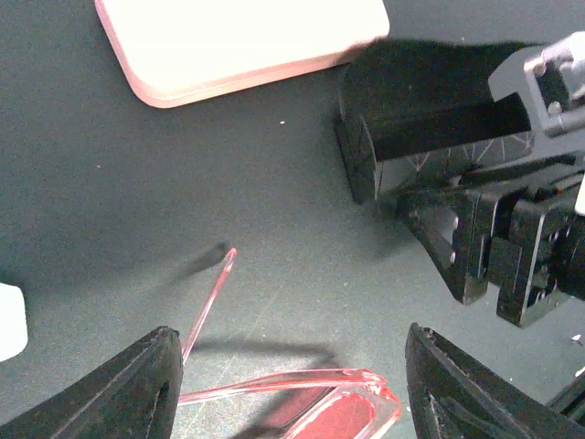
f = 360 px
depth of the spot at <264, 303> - 20.1 cm
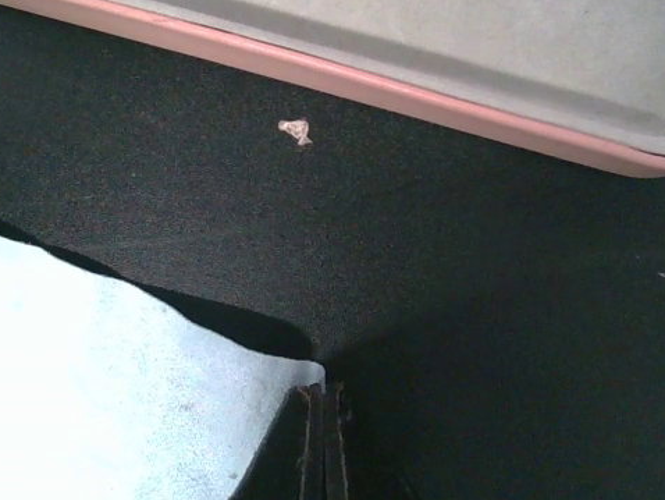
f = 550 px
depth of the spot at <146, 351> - 10.2 cm
